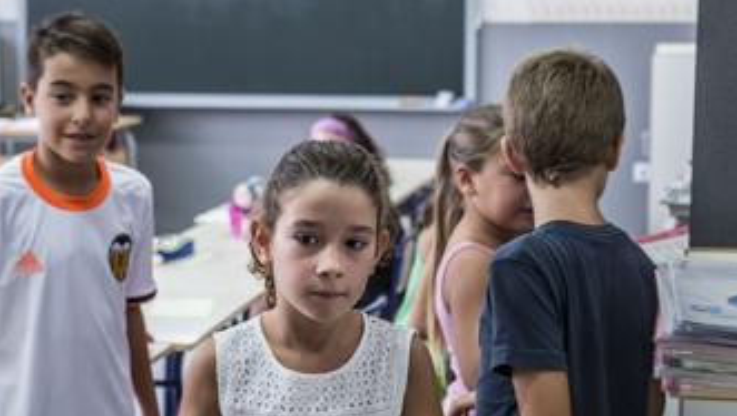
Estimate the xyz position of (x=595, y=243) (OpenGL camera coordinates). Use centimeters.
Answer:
(28, -4, -184)

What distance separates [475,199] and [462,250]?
0.19 meters

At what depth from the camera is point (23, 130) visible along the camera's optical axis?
269 inches

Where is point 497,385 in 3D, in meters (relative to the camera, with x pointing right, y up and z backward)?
(0.16, -0.23, -1.87)

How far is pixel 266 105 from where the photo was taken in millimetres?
7400

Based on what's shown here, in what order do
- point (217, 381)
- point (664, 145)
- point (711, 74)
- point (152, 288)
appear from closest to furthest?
point (217, 381) → point (711, 74) → point (152, 288) → point (664, 145)

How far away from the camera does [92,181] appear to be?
2487 mm

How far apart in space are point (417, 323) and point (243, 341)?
1.16m

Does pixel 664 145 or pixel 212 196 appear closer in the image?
pixel 664 145

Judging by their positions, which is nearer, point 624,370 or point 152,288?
point 624,370

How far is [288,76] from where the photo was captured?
7366 millimetres

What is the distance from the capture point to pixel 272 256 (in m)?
1.80

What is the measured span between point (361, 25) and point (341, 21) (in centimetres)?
11

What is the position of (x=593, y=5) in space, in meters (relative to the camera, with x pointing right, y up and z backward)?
(1.09, 0.98, -7.13)

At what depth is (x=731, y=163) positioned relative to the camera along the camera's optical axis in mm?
2195

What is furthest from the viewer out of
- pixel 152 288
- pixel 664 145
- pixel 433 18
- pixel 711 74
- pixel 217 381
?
pixel 433 18

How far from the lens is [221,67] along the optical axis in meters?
7.43

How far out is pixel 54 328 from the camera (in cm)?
237

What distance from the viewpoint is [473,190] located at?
256 centimetres

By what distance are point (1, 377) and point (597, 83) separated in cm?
112

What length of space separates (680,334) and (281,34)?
580cm

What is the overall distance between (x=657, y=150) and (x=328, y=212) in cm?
376

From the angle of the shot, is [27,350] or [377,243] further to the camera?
[27,350]
